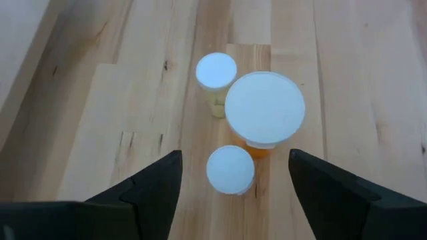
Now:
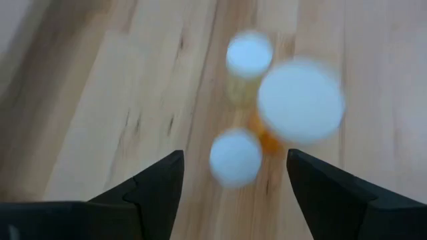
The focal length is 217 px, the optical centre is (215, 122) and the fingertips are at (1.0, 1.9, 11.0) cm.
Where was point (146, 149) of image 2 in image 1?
[139, 165]
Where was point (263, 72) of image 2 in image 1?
[229, 85]
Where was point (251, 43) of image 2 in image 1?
[218, 60]
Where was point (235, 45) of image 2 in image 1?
[201, 64]
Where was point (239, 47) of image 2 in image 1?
[207, 65]
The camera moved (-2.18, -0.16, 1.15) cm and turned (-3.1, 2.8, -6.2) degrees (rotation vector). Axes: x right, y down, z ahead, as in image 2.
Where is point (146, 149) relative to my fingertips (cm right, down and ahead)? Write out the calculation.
Match in image 1: (139, 165)
Lens distortion: small
Without the rotation = (139, 165) rotated by (3.1, -2.8, 6.2) degrees = (124, 145)
Parallax in x = 124 - 146 = -22 px
Pixels from centre = 124 - 215 = -91 px
Depth = (focal length * move right - pixels from centre * move ahead) / parallax = (217 * (-2.18) - (-91) * 1.15) / (-22) = (-473.06 - (-104.65)) / (-22) = -368.41 / (-22) = 16.7 cm
Right of the camera = (x - centre x) * depth / focal length = (146 - 215) * 16.7 / 217 = -5.3 cm
Down from the camera = (y - centre y) * depth / focal length = (149 - 122) * 16.7 / 217 = 2.1 cm
From the fingertips = (right, down, depth) - fingertips = (-5.3, 2.1, 16.7) - (1.0, 1.9, 11.0) = (-6.3, 0.2, 5.7) cm
Between the fingers? no
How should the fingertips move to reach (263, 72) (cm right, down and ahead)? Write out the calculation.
Match in image 1: (229, 85)
Lens distortion: small
Without the rotation = (229, 85) rotated by (3.1, -2.8, 6.2) degrees = (223, 74)
Parallax in x = 223 - 263 = -40 px
Pixels from centre = 223 - 215 = 8 px
Depth = (focal length * move right - pixels from centre * move ahead) / parallax = (217 * (-2.18) - 8 * 1.15) / (-40) = (-473.06 - 9.2) / (-40) = -482.26 / (-40) = 12.1 cm
Right of the camera = (x - centre x) * depth / focal length = (263 - 215) * 12.1 / 217 = 2.7 cm
Down from the camera = (y - centre y) * depth / focal length = (72 - 122) * 12.1 / 217 = -2.8 cm
From the fingertips = (right, down, depth) - fingertips = (2.7, -2.8, 12.1) - (1.0, 1.9, 11.0) = (1.7, -4.7, 1.1) cm
Between the fingers? no
